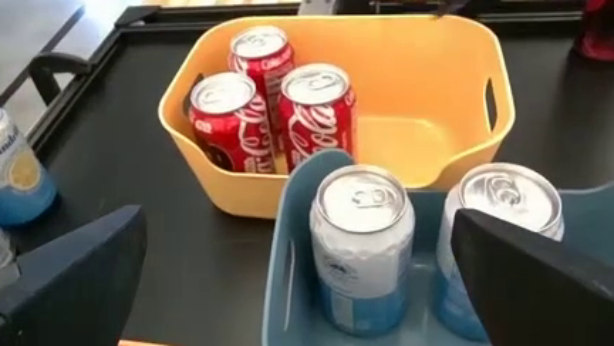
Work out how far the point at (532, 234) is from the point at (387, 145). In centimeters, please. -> roughly 40.1 centimeters
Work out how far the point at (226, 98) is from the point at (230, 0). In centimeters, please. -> roughly 47.6 centimeters
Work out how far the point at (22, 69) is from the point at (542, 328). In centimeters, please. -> roughly 276.2 centimeters
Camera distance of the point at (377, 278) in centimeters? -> roughly 29.2 centimeters
